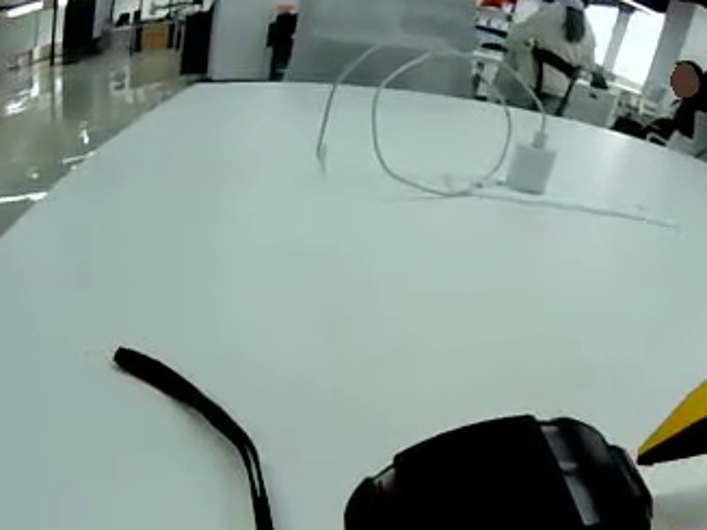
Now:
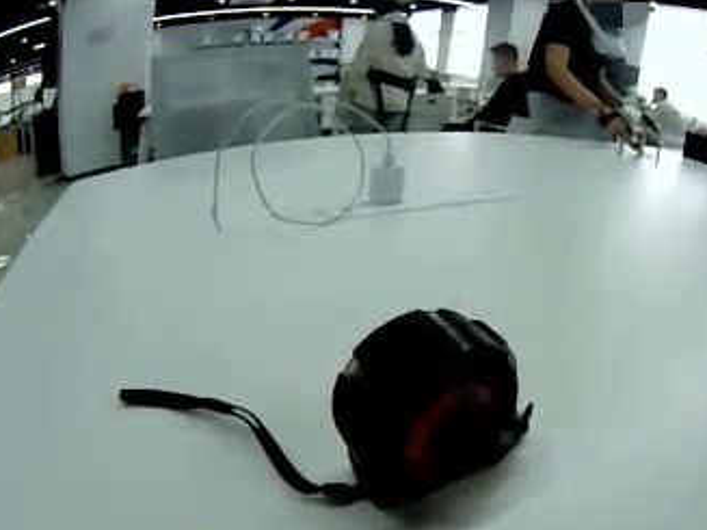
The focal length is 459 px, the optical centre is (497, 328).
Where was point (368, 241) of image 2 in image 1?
[490, 230]
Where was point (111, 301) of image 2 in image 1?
[166, 224]
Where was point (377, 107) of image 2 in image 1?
[536, 85]
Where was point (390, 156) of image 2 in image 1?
[541, 138]
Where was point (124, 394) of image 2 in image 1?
[121, 355]
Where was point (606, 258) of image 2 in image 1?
out of view
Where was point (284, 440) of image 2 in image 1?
[289, 487]
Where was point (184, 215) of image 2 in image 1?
[291, 145]
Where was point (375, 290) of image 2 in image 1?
[479, 299]
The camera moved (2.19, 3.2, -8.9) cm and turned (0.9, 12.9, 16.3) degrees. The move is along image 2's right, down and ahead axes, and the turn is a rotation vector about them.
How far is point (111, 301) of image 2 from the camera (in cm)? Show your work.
In image 1: (166, 224)
Lens distortion: too large to triangulate
Depth by eye ≈ 31.3 cm
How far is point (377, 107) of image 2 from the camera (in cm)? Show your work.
In image 1: (536, 85)
Lens distortion: too large to triangulate
Depth by eye ≈ 260.7 cm
